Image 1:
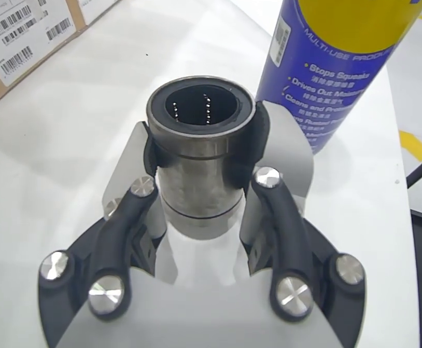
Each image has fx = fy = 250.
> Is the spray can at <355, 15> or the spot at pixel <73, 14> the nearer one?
The spray can at <355, 15>
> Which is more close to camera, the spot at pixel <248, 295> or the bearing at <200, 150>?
The spot at pixel <248, 295>
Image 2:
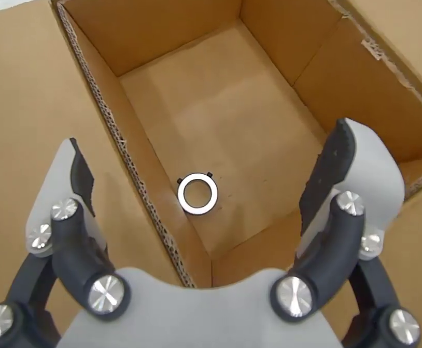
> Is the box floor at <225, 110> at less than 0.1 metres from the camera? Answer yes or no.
No
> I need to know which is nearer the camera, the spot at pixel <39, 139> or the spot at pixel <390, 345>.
The spot at pixel <390, 345>
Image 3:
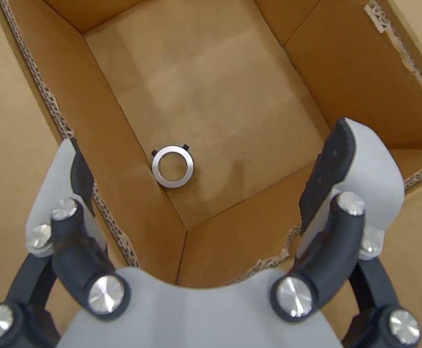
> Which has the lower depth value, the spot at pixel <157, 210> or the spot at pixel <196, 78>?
The spot at pixel <157, 210>
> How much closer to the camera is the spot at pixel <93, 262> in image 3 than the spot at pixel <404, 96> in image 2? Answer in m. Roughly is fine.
0.12 metres
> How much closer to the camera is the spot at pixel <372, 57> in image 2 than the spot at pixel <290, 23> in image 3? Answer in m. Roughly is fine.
0.05 metres
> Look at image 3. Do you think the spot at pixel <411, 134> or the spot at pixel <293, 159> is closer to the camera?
The spot at pixel <411, 134>
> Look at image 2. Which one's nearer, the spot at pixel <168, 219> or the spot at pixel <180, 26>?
The spot at pixel <168, 219>
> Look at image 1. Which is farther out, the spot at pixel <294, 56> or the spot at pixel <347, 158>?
The spot at pixel <347, 158>
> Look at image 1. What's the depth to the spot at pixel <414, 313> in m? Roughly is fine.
0.14 metres
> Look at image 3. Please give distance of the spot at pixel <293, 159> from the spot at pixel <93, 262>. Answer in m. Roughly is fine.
0.27 metres
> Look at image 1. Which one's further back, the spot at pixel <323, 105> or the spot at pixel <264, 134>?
The spot at pixel <323, 105>
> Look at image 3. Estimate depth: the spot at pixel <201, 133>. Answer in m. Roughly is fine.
0.30 metres
